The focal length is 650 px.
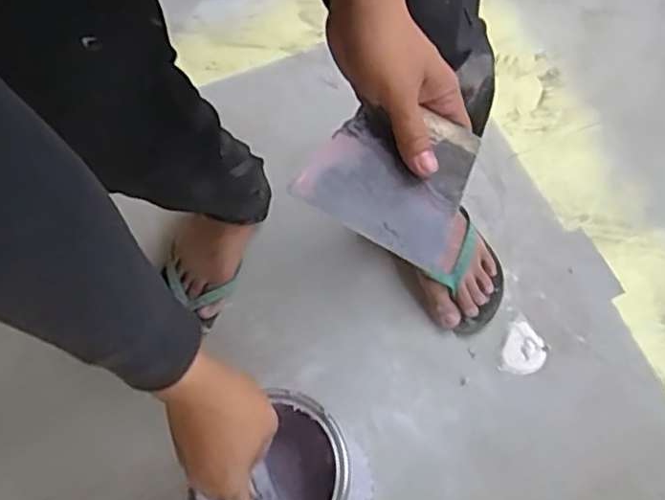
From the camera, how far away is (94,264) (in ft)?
1.387

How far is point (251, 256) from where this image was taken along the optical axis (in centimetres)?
94.9

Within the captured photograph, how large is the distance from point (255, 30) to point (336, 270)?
1.701 ft

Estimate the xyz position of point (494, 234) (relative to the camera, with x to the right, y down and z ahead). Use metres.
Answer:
(0.233, -0.023, 0.915)

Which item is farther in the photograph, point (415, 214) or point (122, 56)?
point (122, 56)

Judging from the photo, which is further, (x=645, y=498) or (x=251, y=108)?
(x=251, y=108)

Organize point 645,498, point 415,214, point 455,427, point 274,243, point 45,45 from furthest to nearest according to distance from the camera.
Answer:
point 274,243, point 455,427, point 645,498, point 45,45, point 415,214

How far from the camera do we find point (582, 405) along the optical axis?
2.678ft

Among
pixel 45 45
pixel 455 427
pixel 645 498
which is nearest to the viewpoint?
pixel 45 45

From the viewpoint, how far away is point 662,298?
32.52 inches

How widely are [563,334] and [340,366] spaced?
0.300m

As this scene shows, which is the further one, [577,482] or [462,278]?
[462,278]

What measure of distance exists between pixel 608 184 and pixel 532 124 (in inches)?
5.85

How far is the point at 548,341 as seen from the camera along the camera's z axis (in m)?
0.849

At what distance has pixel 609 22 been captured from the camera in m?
1.027

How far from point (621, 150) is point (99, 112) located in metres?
0.754

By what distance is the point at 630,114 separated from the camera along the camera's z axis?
96.5 cm

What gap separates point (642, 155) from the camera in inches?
36.77

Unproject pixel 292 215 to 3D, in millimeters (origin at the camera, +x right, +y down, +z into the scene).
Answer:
(-58, -52, 968)

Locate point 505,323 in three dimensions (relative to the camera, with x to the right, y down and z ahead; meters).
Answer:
(0.235, 0.098, 0.871)

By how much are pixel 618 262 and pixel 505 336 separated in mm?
187

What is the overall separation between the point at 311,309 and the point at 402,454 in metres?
0.224

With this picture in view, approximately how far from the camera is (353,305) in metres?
0.917
